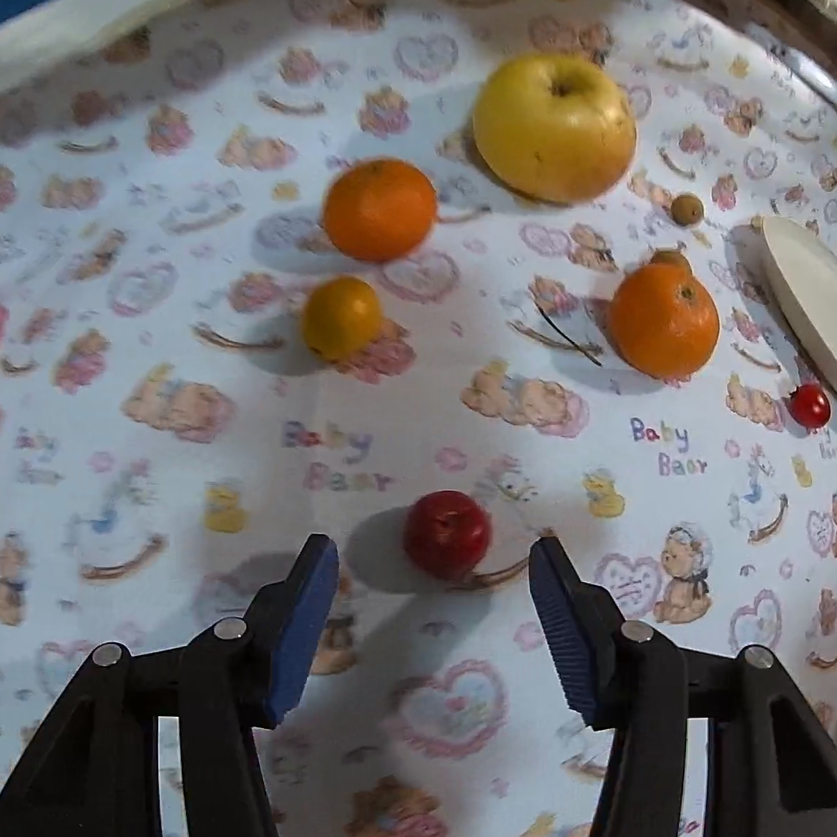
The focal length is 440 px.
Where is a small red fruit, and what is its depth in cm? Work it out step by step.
Location: (448, 534)
Edge pixels: (428, 574), (464, 494)
Apparent size = sqrt((464 - 428)**2 + (574 - 494)**2) = 88 px
True size ~ 2.5 cm
Depth = focal length * true size / apparent size = 440 * 2.5 / 88 = 12.5 cm
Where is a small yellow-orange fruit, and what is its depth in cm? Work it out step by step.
Location: (340, 317)
Edge pixels: (303, 338), (378, 297)
Apparent size = sqrt((378 - 303)**2 + (338 - 297)**2) = 85 px
True size ~ 2.9 cm
Depth = focal length * true size / apparent size = 440 * 2.9 / 85 = 15.0 cm
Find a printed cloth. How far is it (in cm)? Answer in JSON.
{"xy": [147, 419], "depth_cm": 14.0}
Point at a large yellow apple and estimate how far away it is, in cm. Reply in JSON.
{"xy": [555, 126], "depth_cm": 16.1}
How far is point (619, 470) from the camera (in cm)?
15.5
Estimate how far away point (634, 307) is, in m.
0.154
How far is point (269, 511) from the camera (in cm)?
13.3
